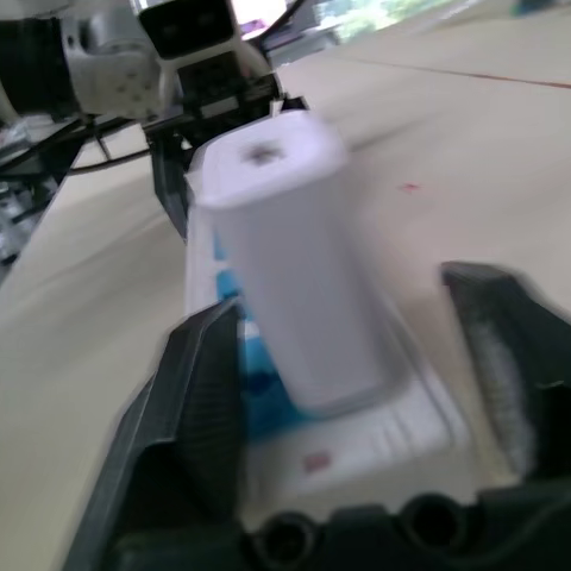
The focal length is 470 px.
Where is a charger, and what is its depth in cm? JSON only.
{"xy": [297, 273], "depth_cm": 8.0}
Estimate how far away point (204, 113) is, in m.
0.24
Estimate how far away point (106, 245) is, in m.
0.33
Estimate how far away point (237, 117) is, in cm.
24.5
